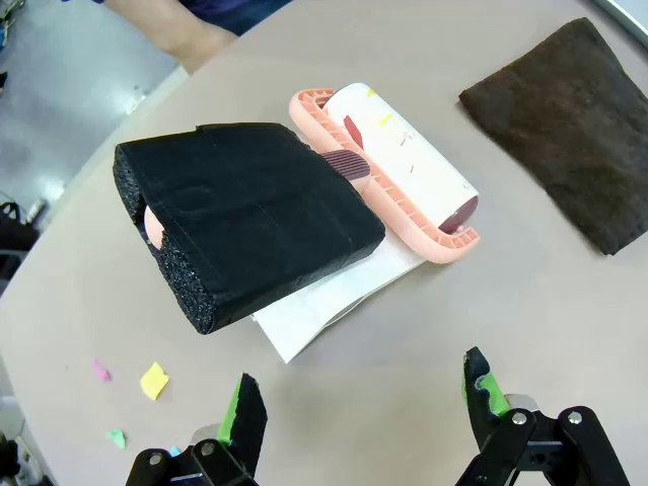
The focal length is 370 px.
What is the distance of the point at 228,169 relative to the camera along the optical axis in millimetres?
131

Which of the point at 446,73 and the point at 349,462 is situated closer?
the point at 349,462

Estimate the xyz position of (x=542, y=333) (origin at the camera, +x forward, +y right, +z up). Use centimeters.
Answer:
(21.2, 14.7, -6.1)

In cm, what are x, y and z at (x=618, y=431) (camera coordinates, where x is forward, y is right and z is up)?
(18.3, 22.1, -14.1)

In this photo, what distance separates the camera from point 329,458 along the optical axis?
0.730 feet

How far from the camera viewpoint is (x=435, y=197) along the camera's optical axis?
0.183 metres

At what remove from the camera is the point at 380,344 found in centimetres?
23.1

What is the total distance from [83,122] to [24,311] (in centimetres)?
109.6

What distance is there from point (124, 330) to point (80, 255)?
88 mm

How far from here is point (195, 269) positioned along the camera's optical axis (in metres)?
0.100

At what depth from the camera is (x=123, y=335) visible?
0.266 meters

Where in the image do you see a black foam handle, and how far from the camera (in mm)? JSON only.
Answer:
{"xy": [247, 217], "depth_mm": 121}

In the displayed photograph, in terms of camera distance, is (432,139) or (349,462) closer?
(349,462)

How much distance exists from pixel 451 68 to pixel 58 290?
0.402 meters

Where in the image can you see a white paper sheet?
(325, 308)

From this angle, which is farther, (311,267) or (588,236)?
(588,236)

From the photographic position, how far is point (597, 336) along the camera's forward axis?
20.2 centimetres

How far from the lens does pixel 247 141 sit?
14.6cm

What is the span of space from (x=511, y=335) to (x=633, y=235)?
11.7cm
